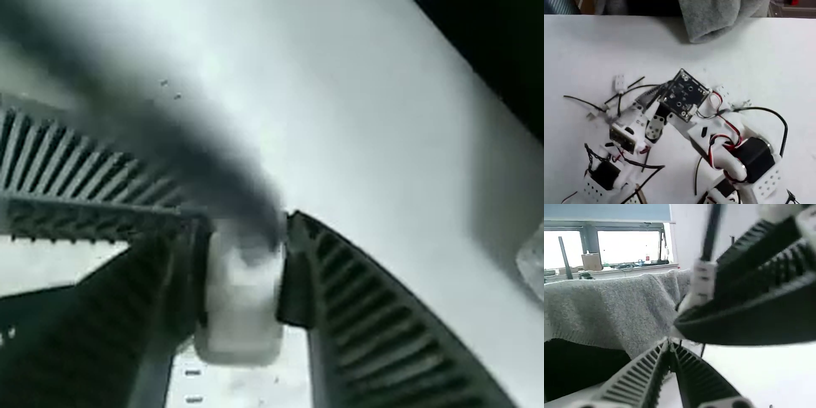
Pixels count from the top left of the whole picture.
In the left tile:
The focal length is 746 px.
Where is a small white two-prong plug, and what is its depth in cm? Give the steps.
Location: (239, 309)
Opposite edges: (234, 365), (253, 242)
Size in pixels = √((253 − 234)² + (365 − 242)²) = 124 px
Actual size ≈ 2.1 cm
Depth = focal length × actual size / size in pixels = 746 × 2.1 / 124 = 12.6 cm
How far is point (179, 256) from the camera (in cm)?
11.8
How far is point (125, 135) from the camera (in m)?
0.149
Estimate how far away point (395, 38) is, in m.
0.527
